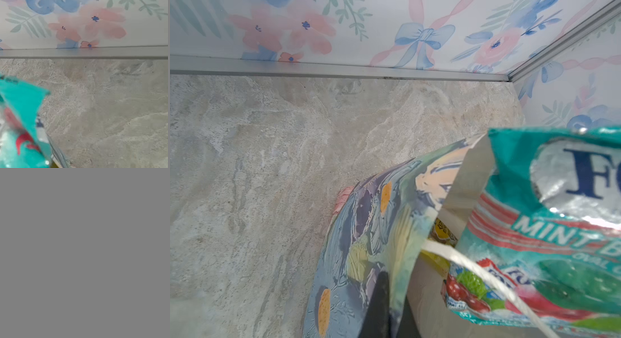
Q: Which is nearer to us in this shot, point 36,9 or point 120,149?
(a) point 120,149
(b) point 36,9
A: a
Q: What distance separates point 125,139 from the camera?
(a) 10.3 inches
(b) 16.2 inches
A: b
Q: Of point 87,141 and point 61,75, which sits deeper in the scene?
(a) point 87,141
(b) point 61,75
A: b
